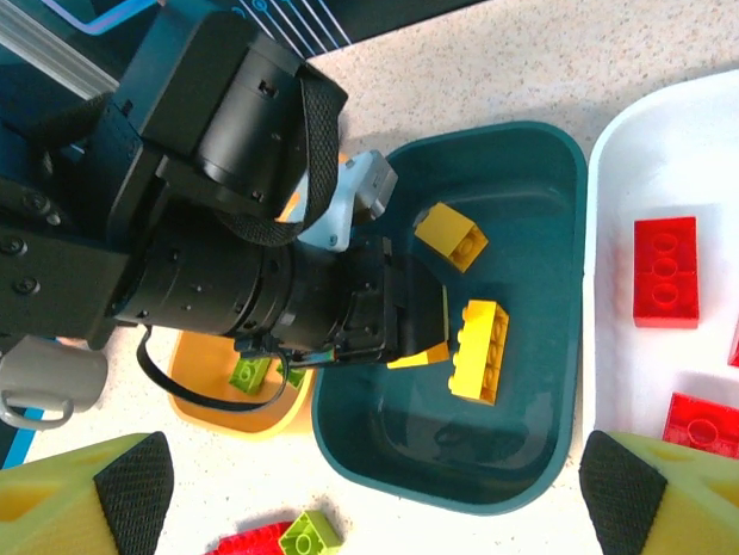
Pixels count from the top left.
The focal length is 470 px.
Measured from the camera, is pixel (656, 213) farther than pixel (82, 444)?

nope

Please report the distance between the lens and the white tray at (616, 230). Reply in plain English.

302 mm or so.

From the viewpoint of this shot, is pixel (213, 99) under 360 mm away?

yep

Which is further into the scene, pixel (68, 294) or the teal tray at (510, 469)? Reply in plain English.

The teal tray at (510, 469), by depth.

